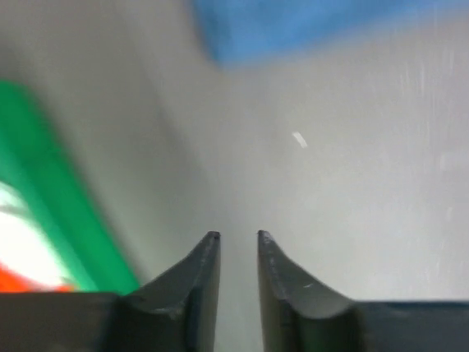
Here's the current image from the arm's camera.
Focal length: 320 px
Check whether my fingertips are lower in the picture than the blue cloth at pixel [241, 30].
Yes.
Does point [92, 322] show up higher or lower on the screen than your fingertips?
Point [92, 322] is lower in the image.
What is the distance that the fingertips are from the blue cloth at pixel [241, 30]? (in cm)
Measured from the fingertips, the blue cloth at pixel [241, 30] is 12 cm away.
